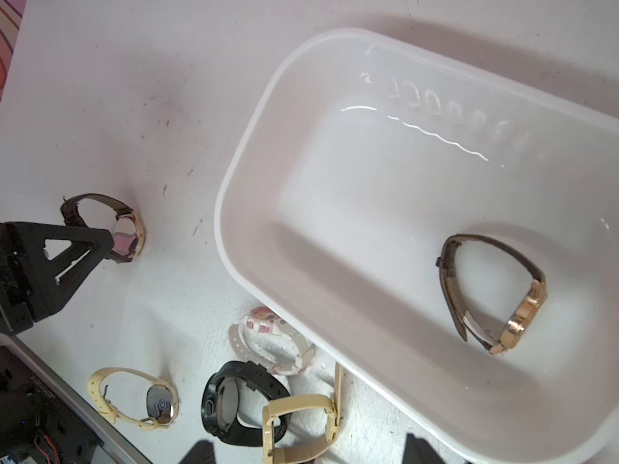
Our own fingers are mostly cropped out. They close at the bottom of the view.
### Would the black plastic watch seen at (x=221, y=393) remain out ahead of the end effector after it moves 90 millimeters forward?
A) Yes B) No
A)

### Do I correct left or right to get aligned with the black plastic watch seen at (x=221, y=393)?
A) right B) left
B)

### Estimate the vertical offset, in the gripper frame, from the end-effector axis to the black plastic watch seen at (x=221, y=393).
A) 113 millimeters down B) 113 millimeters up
A)

